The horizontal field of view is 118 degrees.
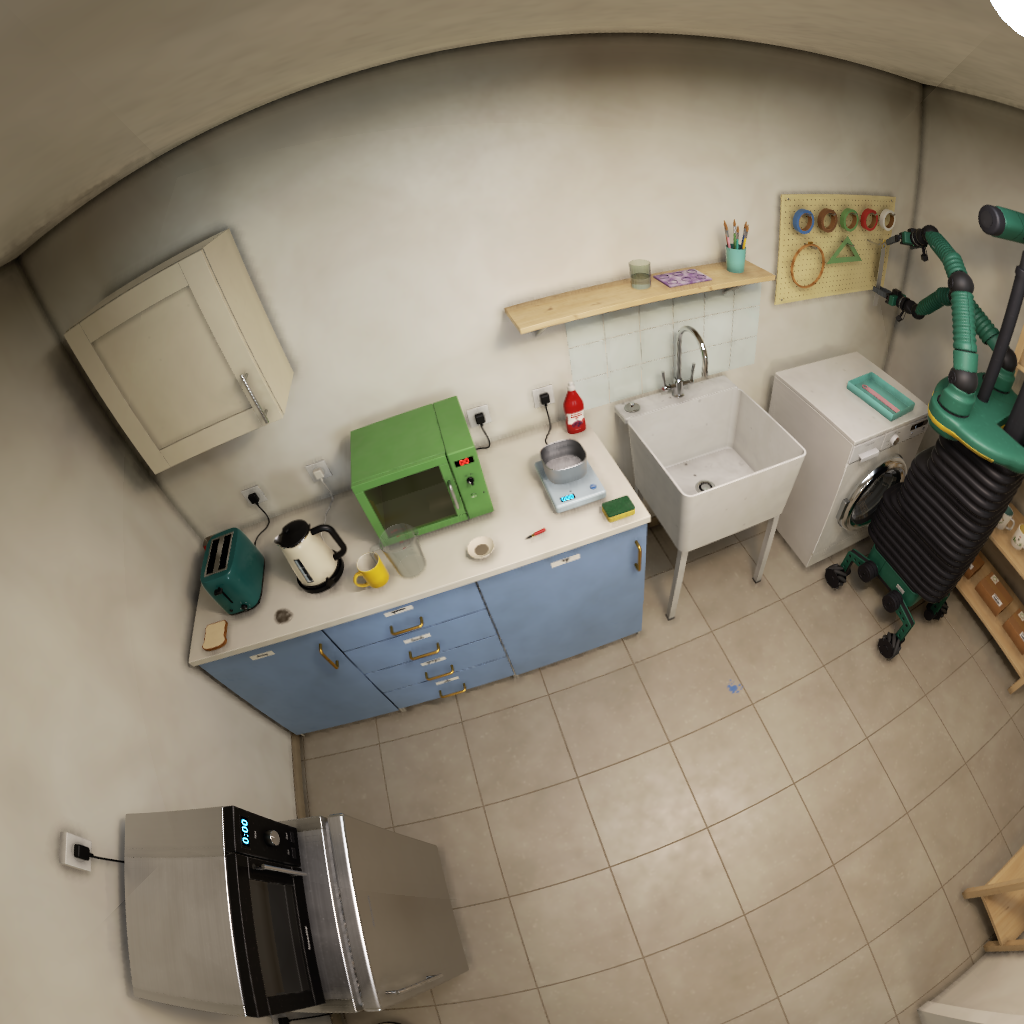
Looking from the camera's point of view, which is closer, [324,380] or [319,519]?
[324,380]

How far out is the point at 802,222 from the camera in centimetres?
154.4

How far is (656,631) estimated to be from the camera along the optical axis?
218.9 cm

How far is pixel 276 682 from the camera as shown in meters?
1.696

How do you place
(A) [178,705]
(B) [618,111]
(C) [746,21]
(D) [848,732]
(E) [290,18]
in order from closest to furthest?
(E) [290,18] → (C) [746,21] → (B) [618,111] → (A) [178,705] → (D) [848,732]

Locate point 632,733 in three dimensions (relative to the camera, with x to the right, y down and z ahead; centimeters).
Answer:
(50.2, 92.3, 188.3)

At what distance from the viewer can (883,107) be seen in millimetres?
1184

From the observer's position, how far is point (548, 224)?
4.644 ft

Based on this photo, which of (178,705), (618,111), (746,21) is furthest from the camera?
(178,705)

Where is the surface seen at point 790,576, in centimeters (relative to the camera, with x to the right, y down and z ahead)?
(140.8, 32.6, 221.9)

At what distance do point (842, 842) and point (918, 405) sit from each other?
1.900 meters

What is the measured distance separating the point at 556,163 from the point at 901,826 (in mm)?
2770

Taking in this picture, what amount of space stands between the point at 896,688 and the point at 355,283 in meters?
2.729

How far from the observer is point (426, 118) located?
3.580 ft

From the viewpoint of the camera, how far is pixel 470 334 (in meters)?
1.625

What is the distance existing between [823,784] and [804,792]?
93 mm

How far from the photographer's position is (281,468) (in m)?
1.769

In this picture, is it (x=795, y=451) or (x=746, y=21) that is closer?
(x=746, y=21)

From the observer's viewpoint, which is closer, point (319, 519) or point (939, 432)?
point (939, 432)

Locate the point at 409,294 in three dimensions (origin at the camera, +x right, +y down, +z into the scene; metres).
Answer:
(-0.330, -0.701, 1.468)

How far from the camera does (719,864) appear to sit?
1.425m

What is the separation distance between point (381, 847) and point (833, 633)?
2.094 metres

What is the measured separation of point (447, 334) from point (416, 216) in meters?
0.427
